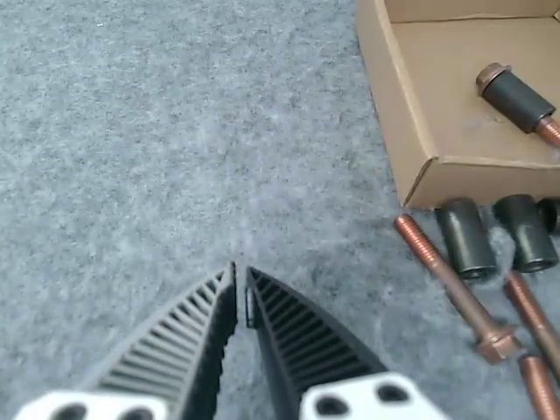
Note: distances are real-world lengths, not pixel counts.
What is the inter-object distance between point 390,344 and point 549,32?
24.5cm

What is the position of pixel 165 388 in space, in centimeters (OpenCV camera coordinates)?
(-2.3, 3.6, 7.9)

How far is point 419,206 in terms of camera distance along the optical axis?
0.190 meters

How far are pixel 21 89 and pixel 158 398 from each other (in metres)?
0.242

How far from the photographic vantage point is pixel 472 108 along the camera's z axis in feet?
0.760

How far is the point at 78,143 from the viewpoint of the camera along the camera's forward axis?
0.718 ft

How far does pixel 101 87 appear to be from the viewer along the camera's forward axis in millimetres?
241

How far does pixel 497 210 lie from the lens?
0.615 ft

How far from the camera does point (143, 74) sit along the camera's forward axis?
0.245 metres

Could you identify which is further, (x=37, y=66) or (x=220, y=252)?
(x=37, y=66)

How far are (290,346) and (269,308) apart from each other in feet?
0.057

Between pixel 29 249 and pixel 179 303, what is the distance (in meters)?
0.123

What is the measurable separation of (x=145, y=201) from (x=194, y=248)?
0.123ft

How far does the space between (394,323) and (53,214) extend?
0.168 meters

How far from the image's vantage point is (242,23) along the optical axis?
0.877ft

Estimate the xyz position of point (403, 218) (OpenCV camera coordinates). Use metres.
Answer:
(0.057, 0.005, 0.182)

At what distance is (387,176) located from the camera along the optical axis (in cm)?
20.1

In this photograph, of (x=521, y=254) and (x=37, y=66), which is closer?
(x=521, y=254)

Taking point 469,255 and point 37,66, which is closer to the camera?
point 469,255

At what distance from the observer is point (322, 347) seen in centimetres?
9.3

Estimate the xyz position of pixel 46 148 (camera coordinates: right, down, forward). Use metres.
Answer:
(-0.127, -0.033, 0.217)
